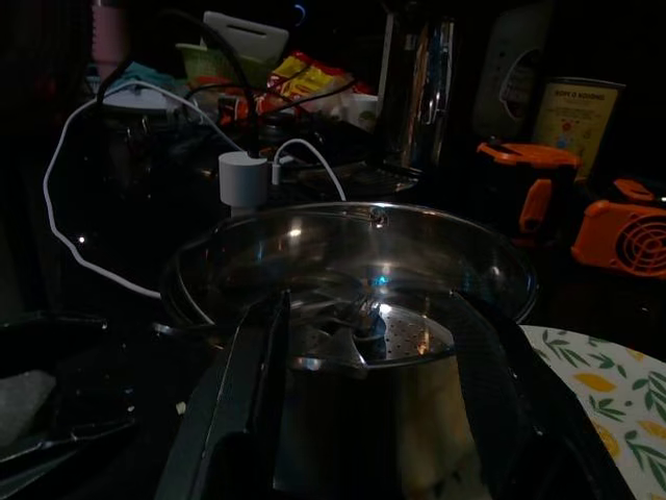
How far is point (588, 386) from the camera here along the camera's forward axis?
0.719ft

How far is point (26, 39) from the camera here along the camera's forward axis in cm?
54.6

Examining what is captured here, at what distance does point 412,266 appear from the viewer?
0.238m

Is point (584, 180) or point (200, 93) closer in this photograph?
point (584, 180)

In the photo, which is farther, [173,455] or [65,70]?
[65,70]

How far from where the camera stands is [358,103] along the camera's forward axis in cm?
64.7

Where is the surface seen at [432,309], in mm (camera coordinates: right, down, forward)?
(53, 36, 225)

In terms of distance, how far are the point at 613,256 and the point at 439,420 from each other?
274mm

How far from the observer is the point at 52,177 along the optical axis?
426mm

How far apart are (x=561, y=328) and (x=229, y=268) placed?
0.715 feet

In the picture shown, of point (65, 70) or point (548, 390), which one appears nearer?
point (548, 390)

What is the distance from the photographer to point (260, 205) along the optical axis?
0.311 m

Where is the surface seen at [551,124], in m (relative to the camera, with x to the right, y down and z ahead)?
(0.227, -0.123, 0.439)

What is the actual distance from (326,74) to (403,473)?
683 mm

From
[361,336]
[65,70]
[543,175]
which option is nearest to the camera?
[361,336]

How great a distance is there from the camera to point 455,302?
0.348 ft

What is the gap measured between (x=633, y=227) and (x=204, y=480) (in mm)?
368

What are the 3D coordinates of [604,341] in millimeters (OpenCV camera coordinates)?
(163, 59, 253)

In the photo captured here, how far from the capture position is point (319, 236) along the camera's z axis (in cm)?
24.9

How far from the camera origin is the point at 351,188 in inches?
16.81

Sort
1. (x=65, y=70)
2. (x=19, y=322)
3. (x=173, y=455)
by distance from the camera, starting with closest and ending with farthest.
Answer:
(x=173, y=455) < (x=19, y=322) < (x=65, y=70)

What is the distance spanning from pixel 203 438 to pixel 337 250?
18.6 cm

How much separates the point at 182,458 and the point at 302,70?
74.9 cm
